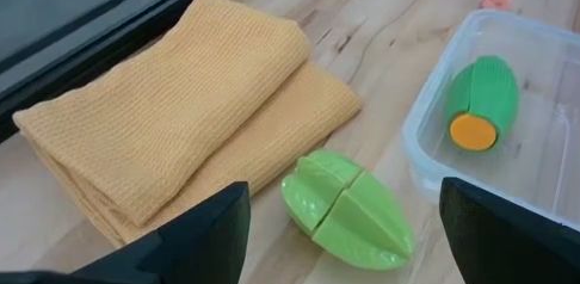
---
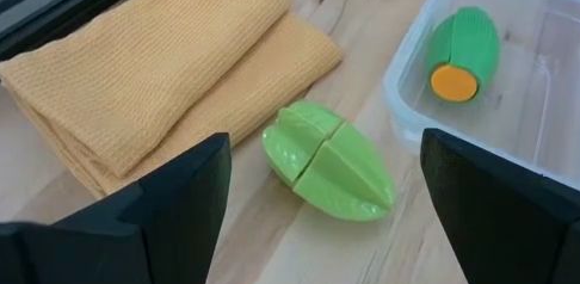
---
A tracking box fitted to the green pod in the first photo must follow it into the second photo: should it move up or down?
Up
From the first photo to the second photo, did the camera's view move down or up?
Down
